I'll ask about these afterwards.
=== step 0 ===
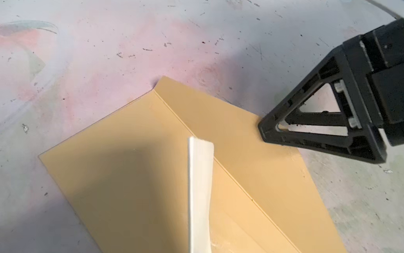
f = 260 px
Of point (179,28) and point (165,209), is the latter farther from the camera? no
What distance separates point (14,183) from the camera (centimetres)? 17.7 centimetres, roughly.
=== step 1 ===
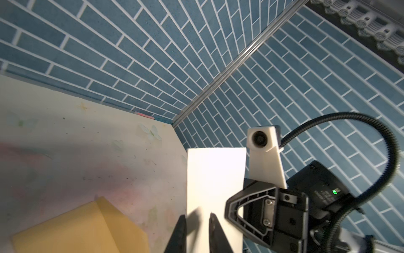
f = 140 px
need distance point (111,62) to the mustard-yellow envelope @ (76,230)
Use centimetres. They're about 40.4 centimetres apart.
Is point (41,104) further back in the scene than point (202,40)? no
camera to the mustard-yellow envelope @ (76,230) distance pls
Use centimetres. The depth is 24.4 centimetres.
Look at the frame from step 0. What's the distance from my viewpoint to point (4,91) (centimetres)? 20.8 centimetres, roughly.
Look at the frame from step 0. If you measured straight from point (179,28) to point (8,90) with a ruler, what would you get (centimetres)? Best guess: 18.6 centimetres.
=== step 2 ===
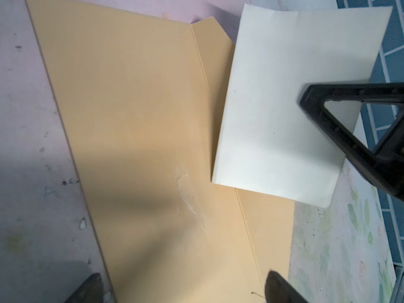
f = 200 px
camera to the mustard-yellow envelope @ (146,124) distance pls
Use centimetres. The camera is 12.5 centimetres from the mustard-yellow envelope @ (146,124).
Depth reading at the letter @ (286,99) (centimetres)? It's roughly 16.5 centimetres from the lens.
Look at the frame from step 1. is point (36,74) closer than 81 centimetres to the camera yes
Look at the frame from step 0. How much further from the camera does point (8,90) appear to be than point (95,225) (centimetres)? 3.0 centimetres.
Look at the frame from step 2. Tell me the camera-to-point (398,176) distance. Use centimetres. Close to 13.2 centimetres.
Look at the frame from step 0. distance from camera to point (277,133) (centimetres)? About 19.9 centimetres from the camera.
